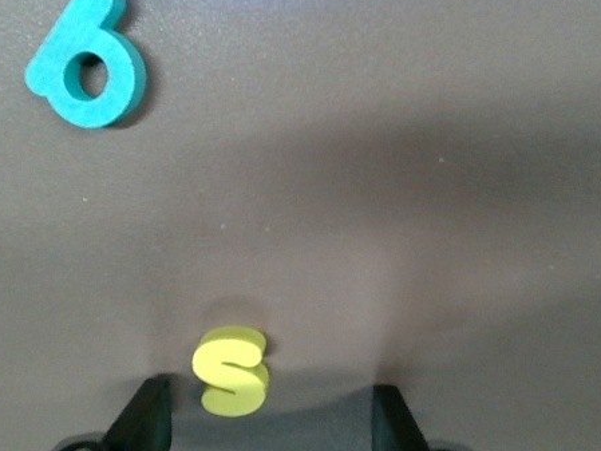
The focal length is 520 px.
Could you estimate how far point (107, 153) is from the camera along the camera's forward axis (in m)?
0.138

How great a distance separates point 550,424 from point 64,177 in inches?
6.05

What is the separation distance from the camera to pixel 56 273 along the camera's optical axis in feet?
0.488

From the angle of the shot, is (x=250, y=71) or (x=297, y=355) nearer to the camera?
(x=250, y=71)

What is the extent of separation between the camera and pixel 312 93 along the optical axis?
0.129 m

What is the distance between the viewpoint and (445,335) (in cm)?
14.4

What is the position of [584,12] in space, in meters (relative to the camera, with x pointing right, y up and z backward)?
(0.066, 0.050, -0.118)

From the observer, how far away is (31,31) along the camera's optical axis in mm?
131

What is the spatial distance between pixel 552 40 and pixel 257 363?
11.1 cm

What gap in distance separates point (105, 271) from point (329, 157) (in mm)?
71

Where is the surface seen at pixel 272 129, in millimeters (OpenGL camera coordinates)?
(-7, 25, -132)

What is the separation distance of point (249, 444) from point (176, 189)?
81 mm

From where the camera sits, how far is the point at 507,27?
0.121 metres

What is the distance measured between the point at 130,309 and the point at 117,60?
0.069 m

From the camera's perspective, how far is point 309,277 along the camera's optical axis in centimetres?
14.2

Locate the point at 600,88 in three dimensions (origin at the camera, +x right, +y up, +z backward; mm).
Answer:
(72, 33, -123)

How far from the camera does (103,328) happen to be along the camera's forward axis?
15.2 centimetres

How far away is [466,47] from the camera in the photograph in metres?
0.123
